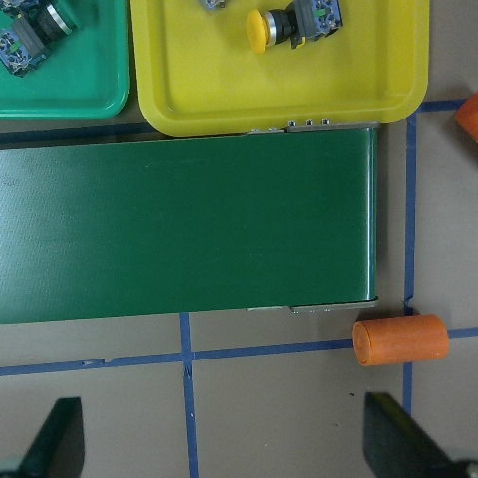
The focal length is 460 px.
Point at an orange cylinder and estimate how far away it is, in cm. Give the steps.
Pixel: (415, 338)
Opposite edges: (398, 317), (402, 362)
Size in pixels = √((402 - 398)² + (362 - 317)²) = 45 px
Physical size ≈ 4.5 cm
Distance from the camera = focal length × physical size / size in pixels = 460 × 4.5 / 45 = 46.0 cm
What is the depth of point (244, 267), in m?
0.402
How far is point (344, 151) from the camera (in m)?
0.388
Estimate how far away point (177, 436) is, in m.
0.509
